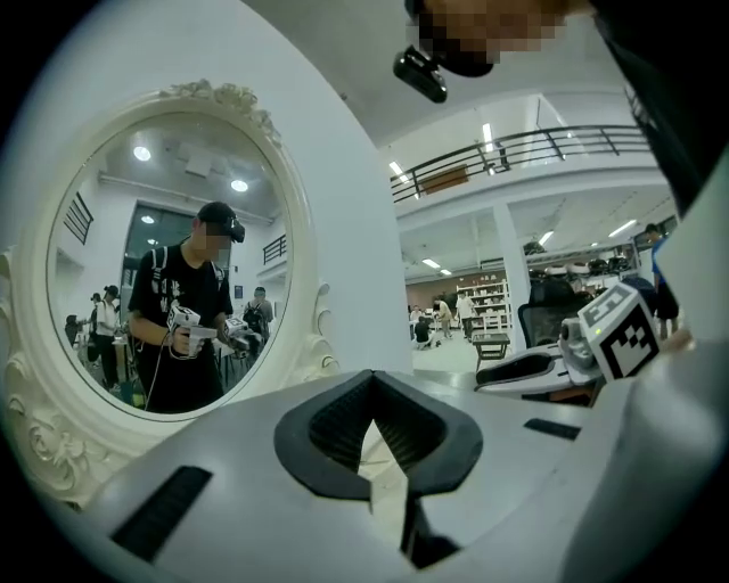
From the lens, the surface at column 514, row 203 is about 6.2 ft away.
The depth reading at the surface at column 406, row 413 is 0.2 ft.
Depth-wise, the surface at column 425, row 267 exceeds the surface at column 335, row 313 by 14.4 ft.
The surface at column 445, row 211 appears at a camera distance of 8.1 ft.
